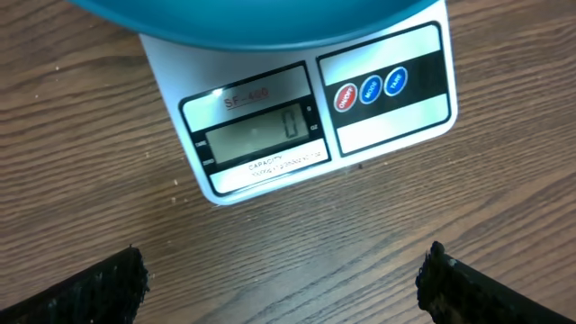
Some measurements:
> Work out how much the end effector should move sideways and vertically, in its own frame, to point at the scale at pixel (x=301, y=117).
right: 8 millimeters and up: 25 millimeters
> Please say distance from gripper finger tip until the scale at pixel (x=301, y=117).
85 millimeters
